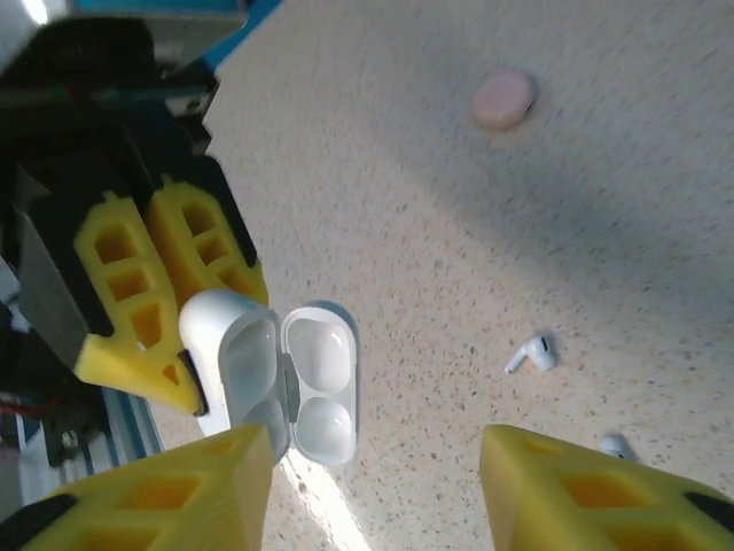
### After the wrist spins the camera 180 degrees about its viewing axis, where does the pinkish disc appear, left or right?
left

### Treating the picture as a map oriented with south at the top, which is further south: the white earbud at [536, 349] or the pinkish disc?
the pinkish disc

### With the camera turning rightward, would whatever is at the centre of the current view leave the shot earlier or later than the pinkish disc?
earlier

### If the photo were read like a map with north at the top, which of the pinkish disc or the white earbud at [536, 349] would be further south?
the white earbud

### Would you be wrong to say the white earbud at [536, 349] is in neither the centre nor the left of the picture?
no

